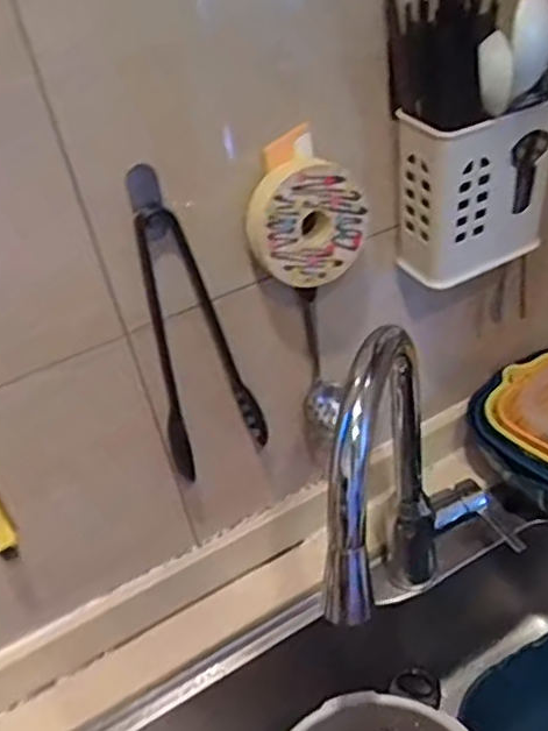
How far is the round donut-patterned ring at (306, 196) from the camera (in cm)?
61.9
